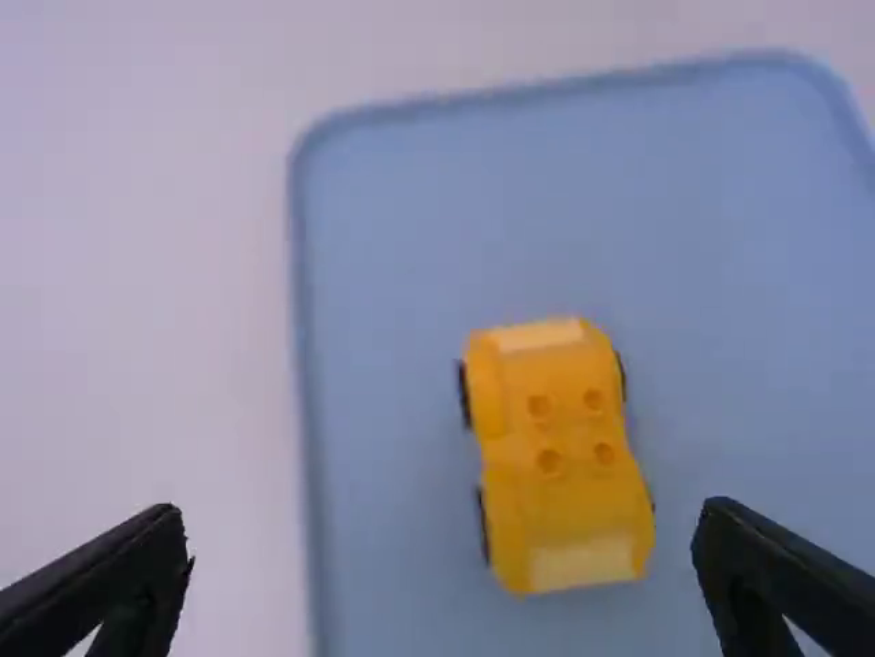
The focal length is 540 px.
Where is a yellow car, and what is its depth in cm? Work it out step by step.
Position in the image: (566, 509)
Edge pixels: (536, 323), (577, 587)
Span in pixels = sqrt((577 - 536)^2 + (587 - 323)^2) = 267 px
True span ≈ 8.1 cm
Distance from the camera = focal length * true span / span in pixels = 540 * 8.1 / 267 = 16.4 cm
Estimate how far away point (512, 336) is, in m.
0.17
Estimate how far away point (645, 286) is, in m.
0.22
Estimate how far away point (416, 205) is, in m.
0.24
